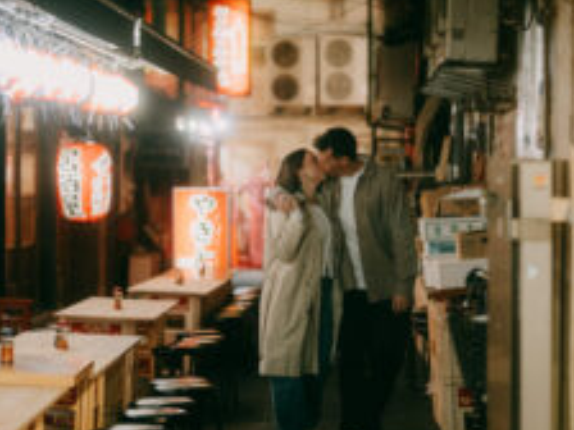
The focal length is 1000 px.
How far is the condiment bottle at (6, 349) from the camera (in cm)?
880.1
